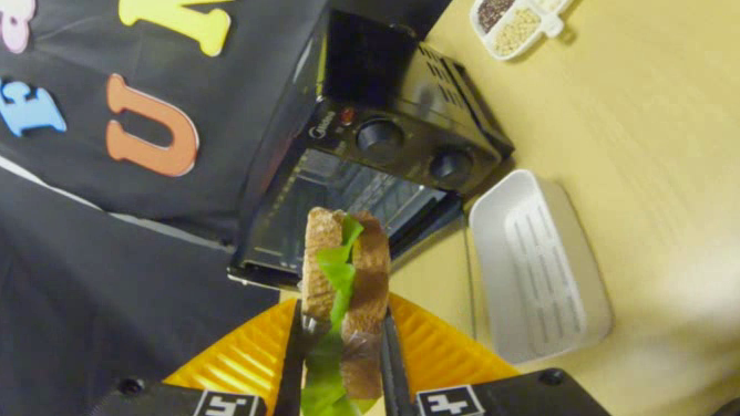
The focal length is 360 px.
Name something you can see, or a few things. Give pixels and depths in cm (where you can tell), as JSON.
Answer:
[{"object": "oven", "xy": [378, 159], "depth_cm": 27.8}, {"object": "table", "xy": [709, 115]}, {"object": "empty white tray", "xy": [537, 264], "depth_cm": 24.8}]

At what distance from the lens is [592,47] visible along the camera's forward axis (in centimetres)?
23.8

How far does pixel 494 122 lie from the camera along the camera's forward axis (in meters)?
0.353

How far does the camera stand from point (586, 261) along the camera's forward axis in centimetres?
20.7

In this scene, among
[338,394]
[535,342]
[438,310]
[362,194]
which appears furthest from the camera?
[362,194]

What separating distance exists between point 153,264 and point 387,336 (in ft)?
3.563

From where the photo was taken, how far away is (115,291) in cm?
90.7

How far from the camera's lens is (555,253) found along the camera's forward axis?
0.236 meters

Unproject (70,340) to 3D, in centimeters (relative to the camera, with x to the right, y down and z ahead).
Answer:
(-114.7, 67.8, 95.1)

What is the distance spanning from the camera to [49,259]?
0.819 meters

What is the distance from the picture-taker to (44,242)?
791mm

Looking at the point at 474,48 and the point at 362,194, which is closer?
the point at 474,48

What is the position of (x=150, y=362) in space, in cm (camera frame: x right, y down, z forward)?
(-80.0, 71.7, 106.0)

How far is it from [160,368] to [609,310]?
1.455 metres

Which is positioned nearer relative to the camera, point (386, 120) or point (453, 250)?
point (386, 120)

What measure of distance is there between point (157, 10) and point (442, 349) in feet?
2.692

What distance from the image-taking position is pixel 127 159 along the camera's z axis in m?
0.891

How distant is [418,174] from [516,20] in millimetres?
230
